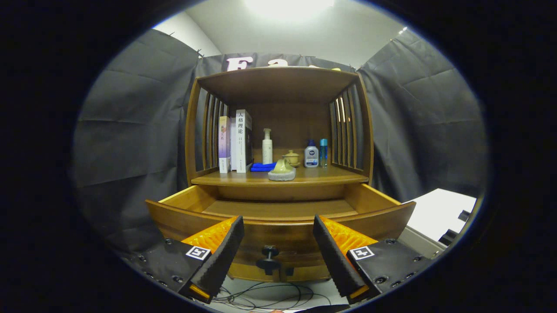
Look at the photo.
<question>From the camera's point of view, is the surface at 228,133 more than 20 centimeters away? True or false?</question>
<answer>True</answer>
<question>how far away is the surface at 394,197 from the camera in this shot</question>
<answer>75.3 centimeters</answer>
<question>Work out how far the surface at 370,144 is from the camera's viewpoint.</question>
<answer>34.2 centimeters</answer>
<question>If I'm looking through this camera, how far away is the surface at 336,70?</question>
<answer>33.1 centimeters</answer>
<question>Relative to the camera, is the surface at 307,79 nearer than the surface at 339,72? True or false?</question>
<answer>False</answer>
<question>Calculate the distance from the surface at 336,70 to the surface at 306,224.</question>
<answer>47.1 centimeters</answer>
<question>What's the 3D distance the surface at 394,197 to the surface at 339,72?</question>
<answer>96.2 centimeters</answer>
